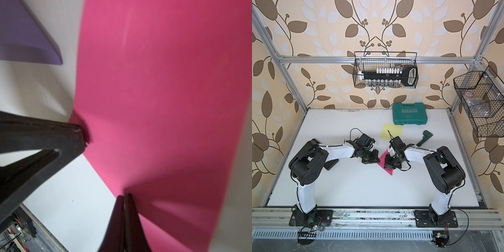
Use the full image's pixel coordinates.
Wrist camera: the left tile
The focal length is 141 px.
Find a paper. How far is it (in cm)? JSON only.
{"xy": [170, 87], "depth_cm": 5.5}
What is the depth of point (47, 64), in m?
0.087
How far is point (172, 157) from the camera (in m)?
0.066
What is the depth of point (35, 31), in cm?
7.7
